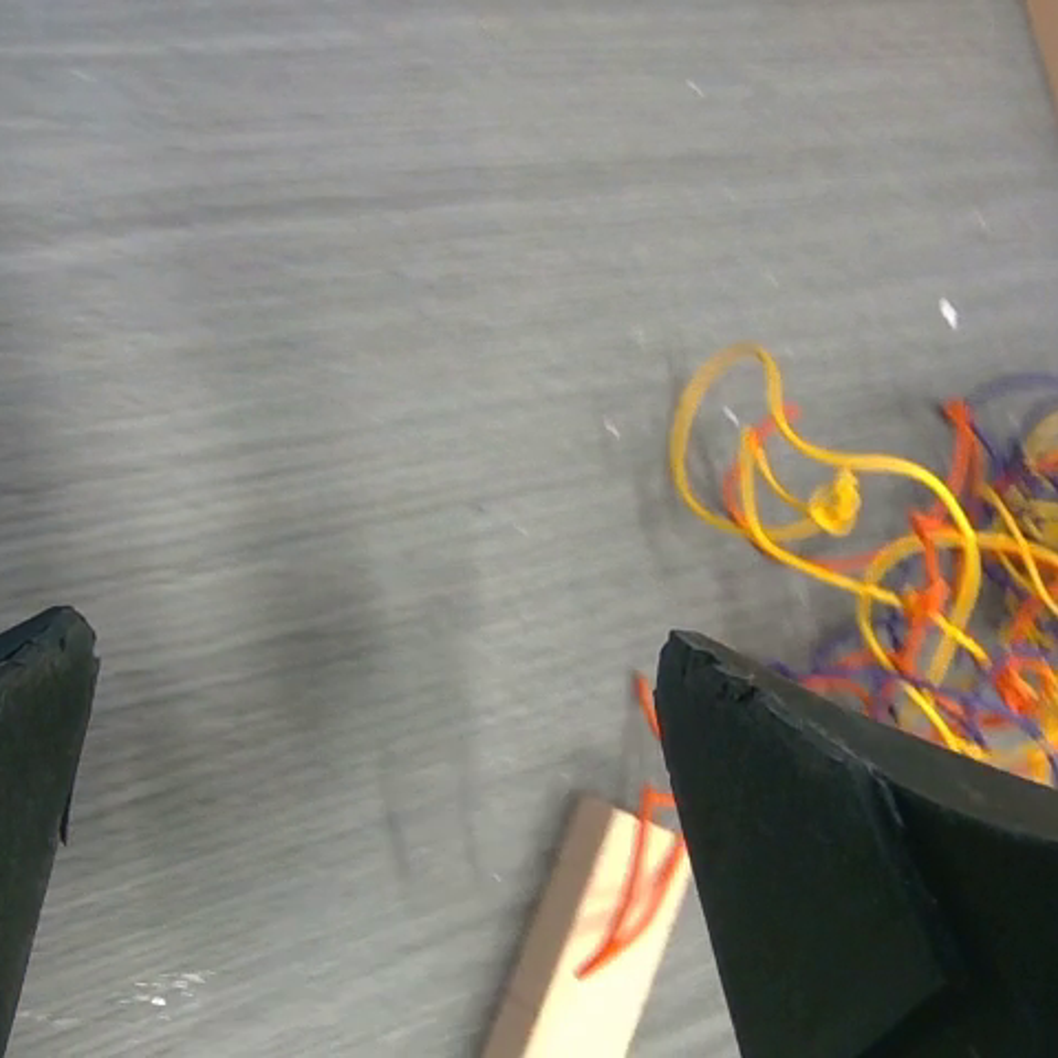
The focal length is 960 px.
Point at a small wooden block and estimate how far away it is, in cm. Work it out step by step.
Pixel: (589, 1012)
Edge pixels: (533, 924), (656, 971)
Apparent size = sqrt((656 - 533)^2 + (971 - 924)^2) = 132 px
Real size ≈ 2.8 cm
Distance = focal length * real size / apparent size = 960 * 2.8 / 132 = 20.4 cm
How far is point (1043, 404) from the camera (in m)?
0.270
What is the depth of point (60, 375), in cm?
17.5
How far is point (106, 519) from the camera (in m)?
0.178
